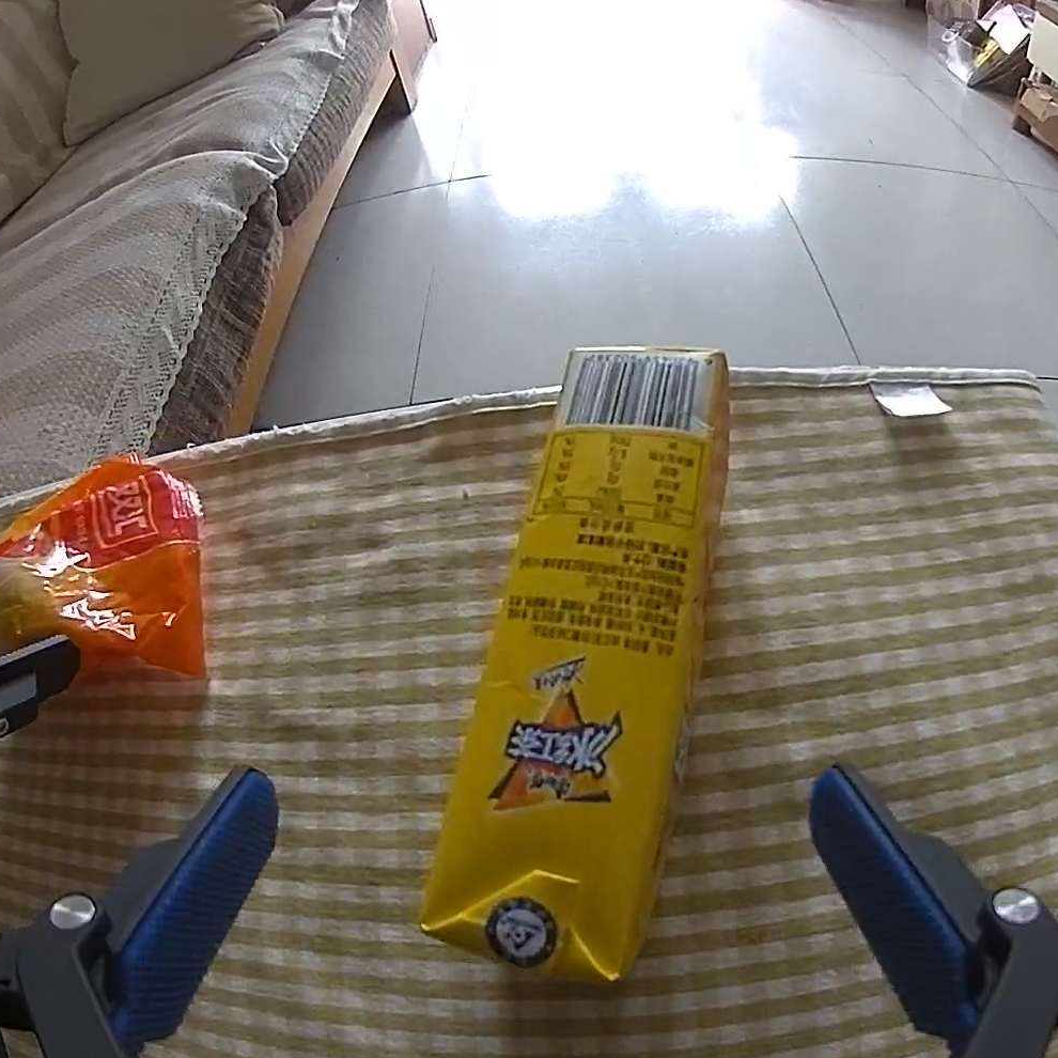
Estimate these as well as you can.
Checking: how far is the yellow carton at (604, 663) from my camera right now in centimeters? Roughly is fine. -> 11cm
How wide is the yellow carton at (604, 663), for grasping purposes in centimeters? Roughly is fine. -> 4cm
